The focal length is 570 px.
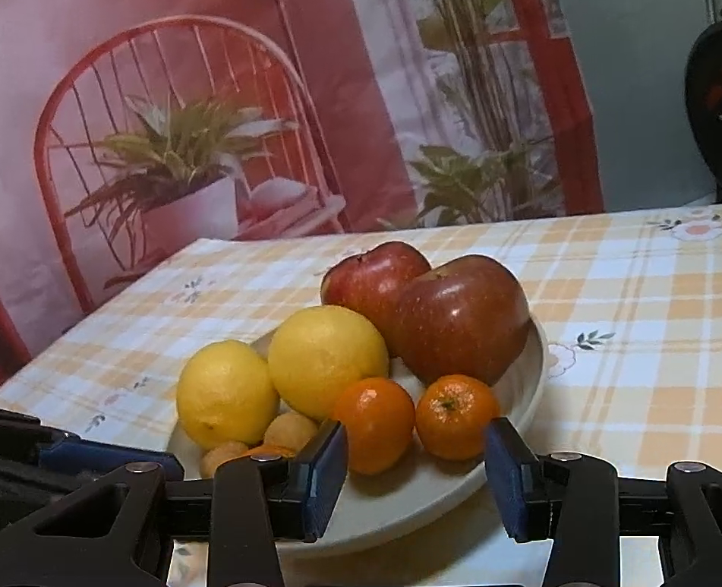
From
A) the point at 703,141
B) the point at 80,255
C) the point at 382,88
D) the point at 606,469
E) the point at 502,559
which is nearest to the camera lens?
the point at 606,469

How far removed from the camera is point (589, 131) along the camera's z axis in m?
0.96

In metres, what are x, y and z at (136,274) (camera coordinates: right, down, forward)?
(-0.327, -0.028, 0.780)

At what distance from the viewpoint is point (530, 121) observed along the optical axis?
922mm

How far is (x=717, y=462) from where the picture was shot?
0.574ft

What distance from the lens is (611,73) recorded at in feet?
4.26

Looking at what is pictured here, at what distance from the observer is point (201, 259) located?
0.66m

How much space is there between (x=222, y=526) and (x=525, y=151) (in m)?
0.96

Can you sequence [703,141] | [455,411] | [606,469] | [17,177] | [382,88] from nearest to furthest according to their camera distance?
[606,469]
[455,411]
[17,177]
[382,88]
[703,141]

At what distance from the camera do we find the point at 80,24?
642 millimetres

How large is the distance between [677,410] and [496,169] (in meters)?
0.77

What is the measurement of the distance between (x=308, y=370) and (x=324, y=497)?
156mm

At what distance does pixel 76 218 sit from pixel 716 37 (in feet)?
4.29

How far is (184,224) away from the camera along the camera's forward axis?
78.4 centimetres

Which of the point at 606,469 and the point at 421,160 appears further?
the point at 421,160

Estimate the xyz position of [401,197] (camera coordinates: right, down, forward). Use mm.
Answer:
(64, -154, 897)

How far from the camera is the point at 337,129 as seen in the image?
82.7 cm

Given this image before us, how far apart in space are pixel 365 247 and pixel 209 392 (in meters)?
0.27

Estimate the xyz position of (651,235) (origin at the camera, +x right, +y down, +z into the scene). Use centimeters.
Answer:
(19.7, -4.0, 35.0)

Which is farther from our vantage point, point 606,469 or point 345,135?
point 345,135

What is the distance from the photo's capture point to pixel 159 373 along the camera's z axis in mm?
425

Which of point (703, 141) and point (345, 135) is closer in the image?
point (345, 135)
